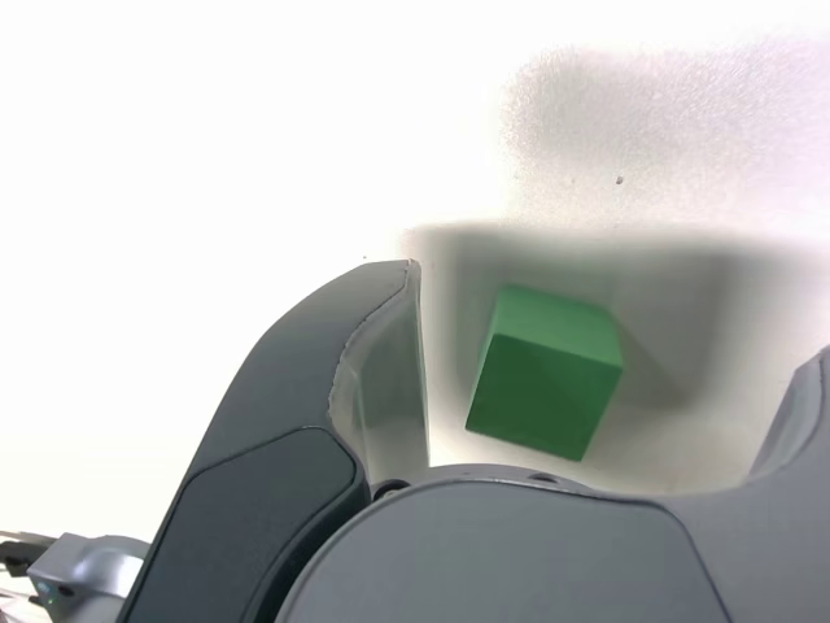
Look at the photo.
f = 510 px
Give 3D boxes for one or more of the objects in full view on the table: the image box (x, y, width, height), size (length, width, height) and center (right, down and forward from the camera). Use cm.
1. green cube: [466, 287, 156, 174]; [4.1, 4.0, 3.7]; [4.4, 1.8, 17.8] cm

